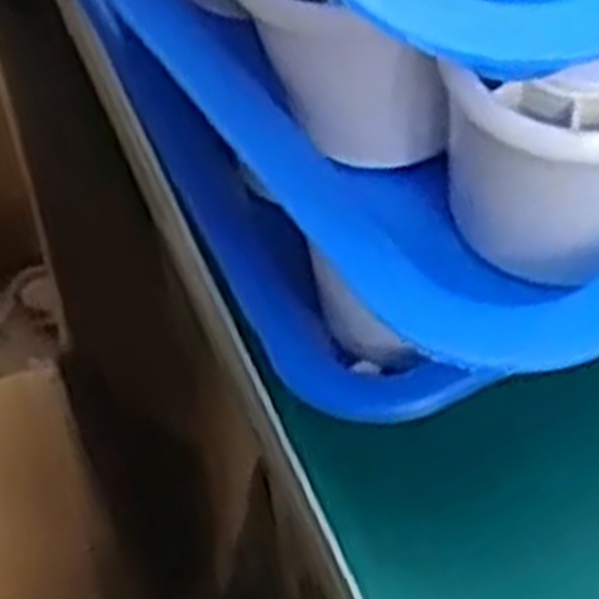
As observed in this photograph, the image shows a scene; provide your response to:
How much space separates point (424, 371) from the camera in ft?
1.108

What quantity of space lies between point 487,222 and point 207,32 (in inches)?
4.15

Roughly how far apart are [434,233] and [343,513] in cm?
8.0

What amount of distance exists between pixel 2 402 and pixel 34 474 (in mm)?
46

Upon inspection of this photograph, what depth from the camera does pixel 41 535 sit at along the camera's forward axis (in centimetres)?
77.5

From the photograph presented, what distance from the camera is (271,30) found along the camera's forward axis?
29.1cm

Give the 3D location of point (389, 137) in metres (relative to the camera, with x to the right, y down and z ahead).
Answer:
(0.021, -0.037, 0.318)

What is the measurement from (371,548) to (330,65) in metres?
0.129

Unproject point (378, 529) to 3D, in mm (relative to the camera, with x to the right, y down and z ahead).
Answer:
(20, 58, 355)

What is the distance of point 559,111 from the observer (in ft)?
0.883

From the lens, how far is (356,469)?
35.3 centimetres

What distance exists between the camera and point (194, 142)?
39.1 cm

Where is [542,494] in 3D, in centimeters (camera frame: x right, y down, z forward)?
(6.1, 4.9, 34.9)

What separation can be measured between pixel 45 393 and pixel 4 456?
0.040 metres

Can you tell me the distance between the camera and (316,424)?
1.144 feet

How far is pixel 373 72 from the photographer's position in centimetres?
29.4

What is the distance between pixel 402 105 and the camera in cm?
30.5
